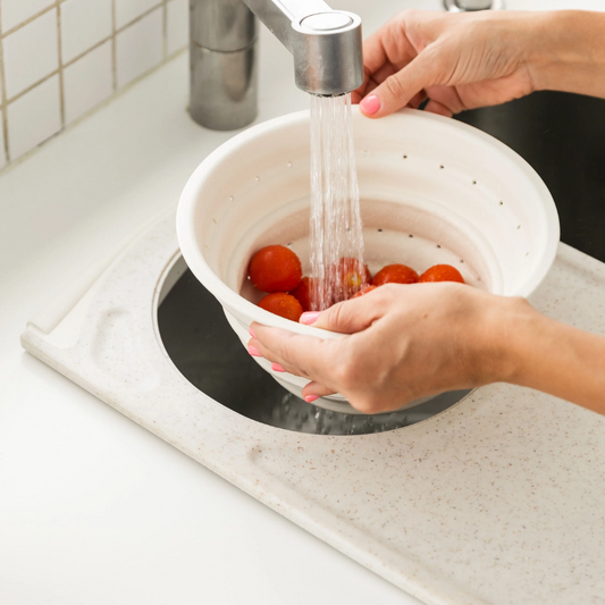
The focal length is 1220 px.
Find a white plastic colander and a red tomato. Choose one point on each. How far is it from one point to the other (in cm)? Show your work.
White plastic colander: at (398, 210), depth ~ 83.4 cm
Red tomato: at (275, 269), depth ~ 80.5 cm
Offset in the image plane ~ 9.4 cm
Depth offset = 83.4 - 80.5 = 2.9 cm
Straight-line distance = sqrt(offset in the image plane**2 + depth offset**2) = sqrt(9.4**2 + 2.9**2) = 9.8 cm
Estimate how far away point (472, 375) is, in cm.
66.7
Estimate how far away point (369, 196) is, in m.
0.831
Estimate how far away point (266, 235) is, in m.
0.822
